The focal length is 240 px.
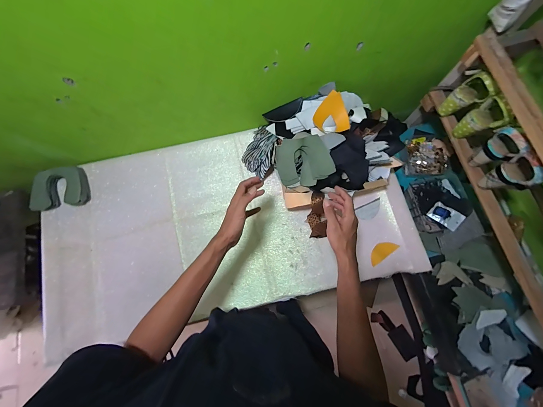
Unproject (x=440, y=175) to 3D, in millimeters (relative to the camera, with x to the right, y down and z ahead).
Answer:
(665, -108, 942)

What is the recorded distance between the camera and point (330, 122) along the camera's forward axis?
0.71 m

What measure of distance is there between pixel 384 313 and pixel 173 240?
129.2 cm

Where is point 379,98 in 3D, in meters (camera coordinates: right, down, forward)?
(0.415, -0.403, 0.923)

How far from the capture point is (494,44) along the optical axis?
0.59 m

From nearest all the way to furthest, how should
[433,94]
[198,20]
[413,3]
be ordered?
1. [198,20]
2. [413,3]
3. [433,94]

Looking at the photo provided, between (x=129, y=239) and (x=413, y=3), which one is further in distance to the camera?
(x=129, y=239)

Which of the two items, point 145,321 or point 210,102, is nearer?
point 145,321

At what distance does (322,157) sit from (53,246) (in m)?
0.87

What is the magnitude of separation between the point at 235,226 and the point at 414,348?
147.0 centimetres

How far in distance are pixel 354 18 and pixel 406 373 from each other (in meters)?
1.66

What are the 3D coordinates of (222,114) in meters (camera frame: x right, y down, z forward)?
(-0.161, -0.294, 0.791)

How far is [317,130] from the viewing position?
710 millimetres

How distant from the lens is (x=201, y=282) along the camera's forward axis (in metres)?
0.45

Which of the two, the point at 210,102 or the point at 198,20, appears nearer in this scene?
the point at 198,20

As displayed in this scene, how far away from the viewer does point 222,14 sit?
49.8 centimetres

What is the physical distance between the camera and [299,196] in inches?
27.99

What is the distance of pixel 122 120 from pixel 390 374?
1.74 meters

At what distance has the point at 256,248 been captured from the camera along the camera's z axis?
78.2 cm

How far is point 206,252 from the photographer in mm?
456

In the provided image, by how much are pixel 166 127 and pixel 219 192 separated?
0.883 ft

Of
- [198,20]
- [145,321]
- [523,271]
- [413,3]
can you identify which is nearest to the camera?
[145,321]

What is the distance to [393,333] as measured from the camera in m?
1.39
